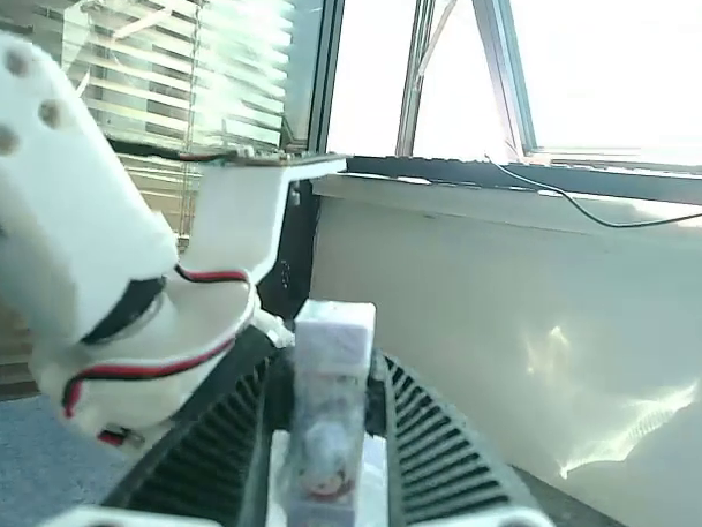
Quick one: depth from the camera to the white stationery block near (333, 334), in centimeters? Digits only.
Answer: 11.2
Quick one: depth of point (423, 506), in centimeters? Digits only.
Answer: 8.1
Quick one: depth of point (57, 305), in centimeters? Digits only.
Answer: 12.8
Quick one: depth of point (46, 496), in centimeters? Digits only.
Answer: 39.9
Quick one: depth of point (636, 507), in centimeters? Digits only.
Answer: 42.9
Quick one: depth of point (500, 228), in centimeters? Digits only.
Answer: 51.8
